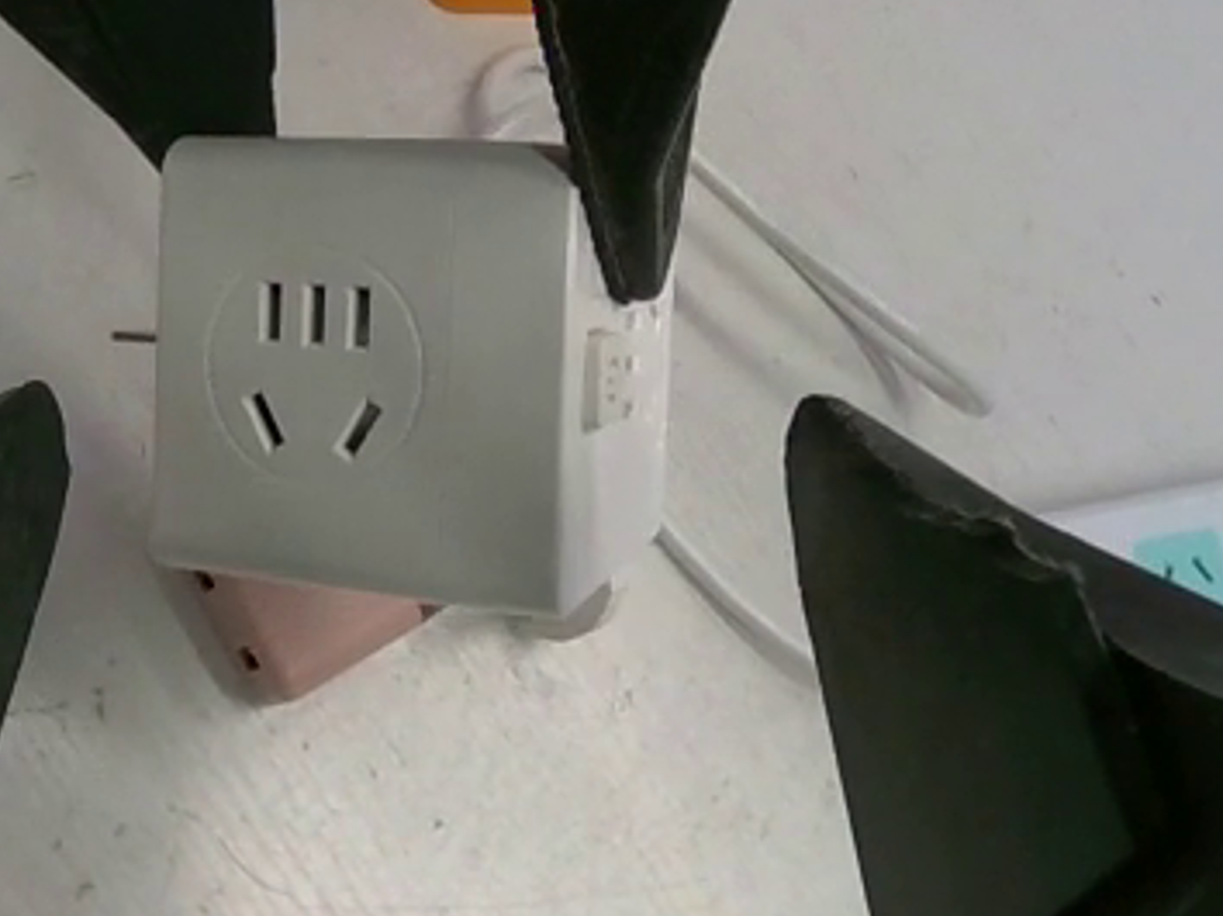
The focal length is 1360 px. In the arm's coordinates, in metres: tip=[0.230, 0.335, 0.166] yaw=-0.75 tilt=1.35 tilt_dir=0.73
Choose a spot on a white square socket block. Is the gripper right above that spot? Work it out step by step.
White square socket block: at (412, 402)
Spot straight below the gripper: (354, 483)
Offset right in the picture ≈ 0.005 m
Offset up in the picture ≈ 0.008 m
Picture right, in the arm's axes = (cos(yaw), sin(yaw)) = (cos(-0.75), sin(-0.75)) = (0.732, -0.682)
Picture up, in the arm's axes = (-sin(yaw), cos(yaw)) = (0.682, 0.732)
Move = offset right × picture right + offset up × picture up = 0.005 × (0.732, -0.682) + 0.008 × (0.682, 0.732) = (0.009, 0.002) m
New position = tip + move = (0.230, 0.335) + (0.009, 0.002) = (0.239, 0.337) m
Length of the move = √(0.009² + 0.002²) = 0.009 m
Lined up (within 0.02 m)? 0.009 < 0.02, so yes
